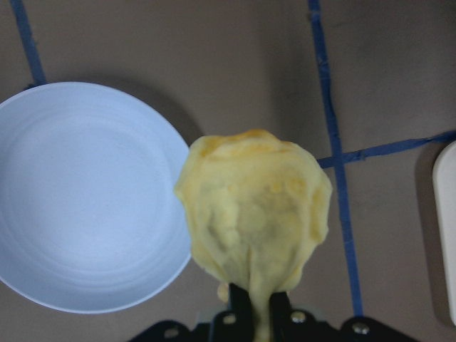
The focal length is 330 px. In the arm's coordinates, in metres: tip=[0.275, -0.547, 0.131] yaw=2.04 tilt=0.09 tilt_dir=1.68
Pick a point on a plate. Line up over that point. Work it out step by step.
Plate: pixel (95, 240)
Going straight down, the gripper lands at: (253, 290)
Gap right in the image ~ -0.119 m
Gap up in the image ~ -0.019 m, ignoring height (the point only appears above the landing spot because of the viewpoint)
Image right, in the arm's axes = (cos(yaw), sin(yaw)) = (cos(2.04), sin(2.04)) = (-0.452, 0.892)
Image up, in the arm's axes = (-sin(yaw), cos(yaw)) = (-0.892, -0.452)
Move = gap right * image right + gap up * image up = -0.119 * (-0.452, 0.892) + (-0.019) * (-0.892, -0.452) = (0.071, -0.098) m
New position = tip + move = (0.275, -0.547) + (0.071, -0.098) = (0.346, -0.645) m
Length of the move = sqrt(0.071**2 + (-0.098)**2) = 0.121 m
Lined up before moving (within 0.02 m)? 0.121 >= 0.02, so no
